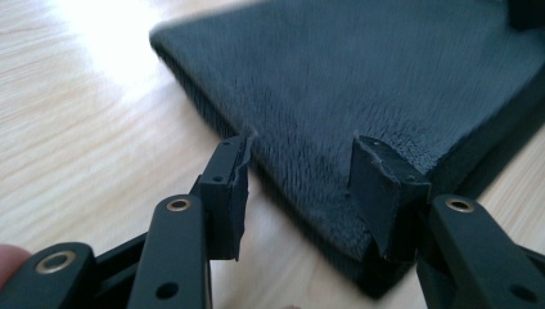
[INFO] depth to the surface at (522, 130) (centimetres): 14.3
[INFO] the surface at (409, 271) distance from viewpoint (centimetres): 9.3
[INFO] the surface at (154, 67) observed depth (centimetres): 16.0
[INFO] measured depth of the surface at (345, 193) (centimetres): 9.6
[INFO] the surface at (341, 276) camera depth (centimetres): 10.4
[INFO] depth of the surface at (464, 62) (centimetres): 15.3
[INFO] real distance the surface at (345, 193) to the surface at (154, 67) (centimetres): 13.0
